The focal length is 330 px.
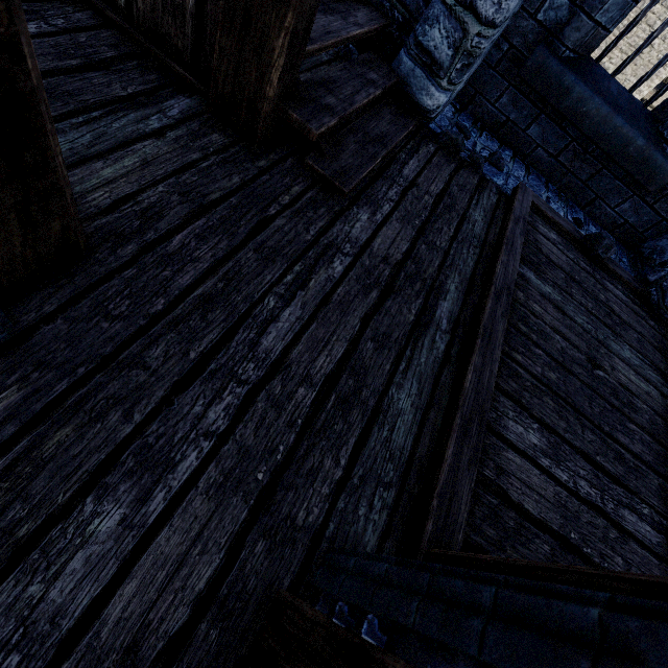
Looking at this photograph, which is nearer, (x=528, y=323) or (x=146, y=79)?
(x=146, y=79)

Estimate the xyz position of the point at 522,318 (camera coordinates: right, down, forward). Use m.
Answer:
(1.30, -0.10, 2.31)

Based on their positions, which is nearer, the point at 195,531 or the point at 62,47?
the point at 195,531

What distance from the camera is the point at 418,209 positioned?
99.5 inches

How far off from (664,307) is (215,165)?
414 centimetres

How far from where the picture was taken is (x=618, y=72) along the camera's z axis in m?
3.38

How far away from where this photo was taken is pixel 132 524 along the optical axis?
3.40ft

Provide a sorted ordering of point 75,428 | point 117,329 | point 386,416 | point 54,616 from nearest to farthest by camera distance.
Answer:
point 54,616 → point 75,428 → point 117,329 → point 386,416

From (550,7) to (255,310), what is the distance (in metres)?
4.00

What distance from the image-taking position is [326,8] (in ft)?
7.68

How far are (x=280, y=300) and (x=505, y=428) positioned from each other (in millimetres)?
1360

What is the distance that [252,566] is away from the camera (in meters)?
1.12

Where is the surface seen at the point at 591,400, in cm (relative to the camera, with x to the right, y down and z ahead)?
(171, 44, 222)

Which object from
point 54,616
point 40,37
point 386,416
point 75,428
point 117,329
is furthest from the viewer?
point 40,37

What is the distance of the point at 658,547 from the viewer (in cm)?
186

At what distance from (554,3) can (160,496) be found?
15.6 feet

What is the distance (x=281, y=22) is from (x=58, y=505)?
2105 mm

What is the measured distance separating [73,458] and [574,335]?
3.02 m

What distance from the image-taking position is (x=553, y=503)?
1.68 m

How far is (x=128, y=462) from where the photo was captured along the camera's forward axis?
3.61 feet

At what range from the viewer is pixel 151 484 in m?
1.10

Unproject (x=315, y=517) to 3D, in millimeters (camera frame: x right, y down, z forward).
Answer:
(-69, 695, 1268)

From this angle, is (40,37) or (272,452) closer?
(272,452)
